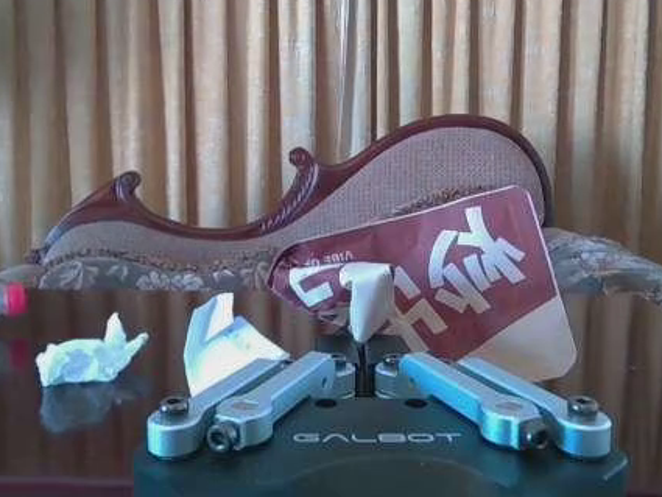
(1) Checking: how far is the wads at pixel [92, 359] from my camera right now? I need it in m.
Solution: 0.51 metres
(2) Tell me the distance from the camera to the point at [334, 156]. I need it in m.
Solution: 2.44 metres
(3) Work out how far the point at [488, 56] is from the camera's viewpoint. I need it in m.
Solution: 2.42 metres
